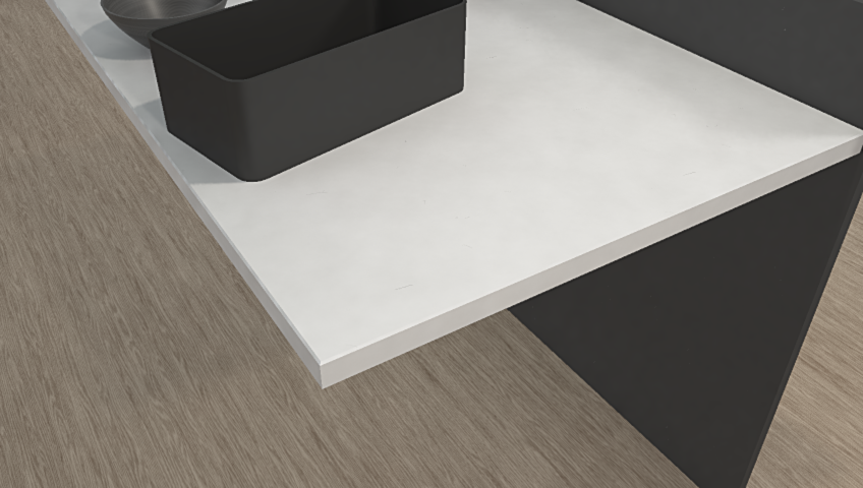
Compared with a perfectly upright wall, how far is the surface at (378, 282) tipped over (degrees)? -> 90°.
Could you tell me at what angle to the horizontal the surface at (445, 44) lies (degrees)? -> 90°.
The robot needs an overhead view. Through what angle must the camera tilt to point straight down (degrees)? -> 53°.
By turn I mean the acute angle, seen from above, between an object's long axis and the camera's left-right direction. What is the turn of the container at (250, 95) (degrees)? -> 45°.
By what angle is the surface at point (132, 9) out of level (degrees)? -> 54°.
